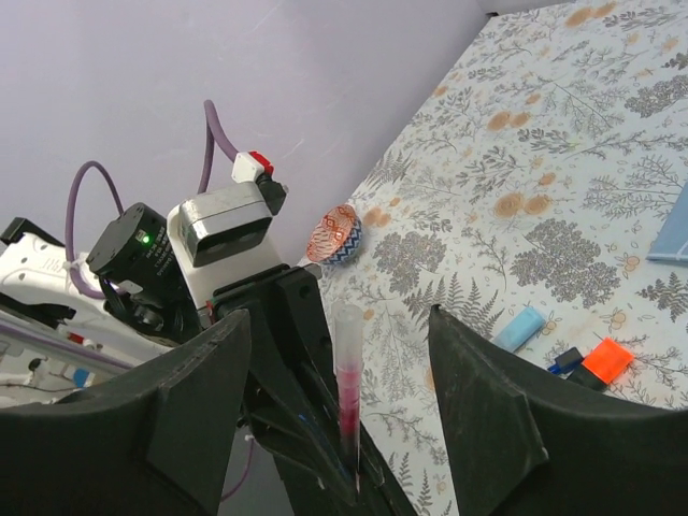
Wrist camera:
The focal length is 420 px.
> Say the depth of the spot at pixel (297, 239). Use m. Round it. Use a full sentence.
In this image, the depth of the spot at pixel (297, 239) is roughly 0.91 metres.
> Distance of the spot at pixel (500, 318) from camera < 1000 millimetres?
Yes
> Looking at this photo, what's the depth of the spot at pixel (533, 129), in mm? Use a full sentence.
The camera is separated from the spot at pixel (533, 129) by 587 millimetres.
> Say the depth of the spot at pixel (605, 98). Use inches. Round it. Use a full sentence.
The camera is separated from the spot at pixel (605, 98) by 21 inches.
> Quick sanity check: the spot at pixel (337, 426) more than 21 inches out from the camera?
No
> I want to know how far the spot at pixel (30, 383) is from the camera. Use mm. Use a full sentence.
The depth of the spot at pixel (30, 383) is 1213 millimetres.
